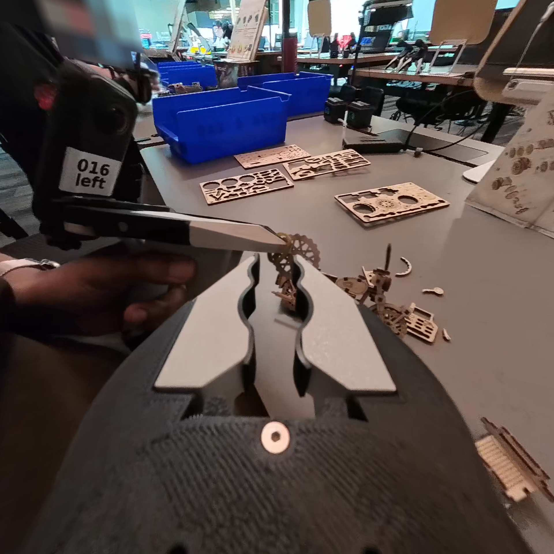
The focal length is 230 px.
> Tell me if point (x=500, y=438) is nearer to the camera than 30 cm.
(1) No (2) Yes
(2)
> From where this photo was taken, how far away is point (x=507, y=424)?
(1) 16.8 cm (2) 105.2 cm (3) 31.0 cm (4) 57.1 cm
(1)
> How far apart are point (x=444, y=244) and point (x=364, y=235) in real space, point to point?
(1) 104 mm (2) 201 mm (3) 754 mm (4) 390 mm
(1)
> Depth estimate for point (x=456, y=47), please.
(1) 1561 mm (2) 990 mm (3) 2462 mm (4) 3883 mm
(1)
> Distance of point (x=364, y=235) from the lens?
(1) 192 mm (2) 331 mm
(2)
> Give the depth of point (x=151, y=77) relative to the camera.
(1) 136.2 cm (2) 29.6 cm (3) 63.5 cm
(3)
